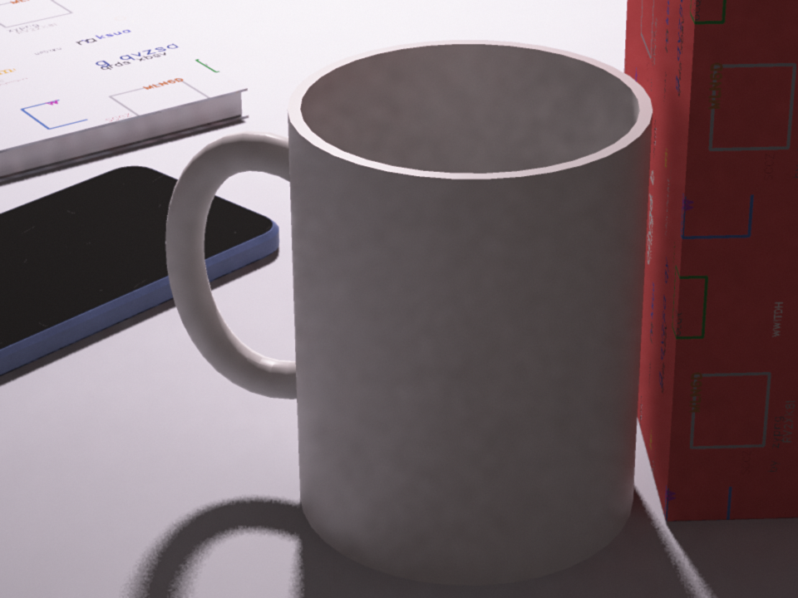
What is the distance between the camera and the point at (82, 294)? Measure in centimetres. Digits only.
64.7
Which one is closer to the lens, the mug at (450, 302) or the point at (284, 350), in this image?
mug at (450, 302)
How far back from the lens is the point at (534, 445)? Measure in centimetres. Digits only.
51.3
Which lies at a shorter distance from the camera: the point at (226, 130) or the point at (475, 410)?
point at (475, 410)
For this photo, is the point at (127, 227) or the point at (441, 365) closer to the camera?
point at (441, 365)
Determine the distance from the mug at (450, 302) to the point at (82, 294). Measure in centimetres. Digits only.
18.7
